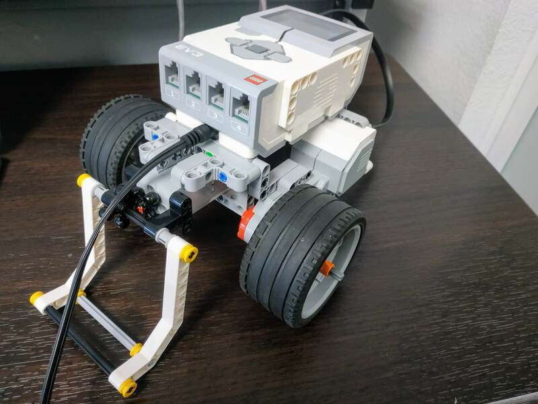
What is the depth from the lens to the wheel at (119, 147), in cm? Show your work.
Opposite edges: (142, 96), (98, 182)
Real size across the line of sight ~ 6.6 cm
Apparent size = sqrt((142 - 98)**2 + (182 - 96)**2) = 97 px
Focal length ~ 370 px
Distance from the camera = focal length * real size / apparent size = 370 * 6.6 / 97 = 25.2 cm
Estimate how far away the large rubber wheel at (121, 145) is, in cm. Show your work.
Opposite edges: (140, 95), (97, 181)
Real size across the line of sight ~ 6.6 cm
Apparent size = sqrt((140 - 97)**2 + (181 - 95)**2) = 96 px
Distance from the camera = focal length * real size / apparent size = 370 * 6.6 / 96 = 25.4 cm
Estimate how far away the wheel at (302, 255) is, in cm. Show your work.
Opposite edges: (340, 199), (267, 311)
Real size across the line of sight ~ 7.1 cm
Apparent size = sqrt((340 - 267)**2 + (311 - 199)**2) = 134 px
Distance from the camera = focal length * real size / apparent size = 370 * 7.1 / 134 = 19.6 cm
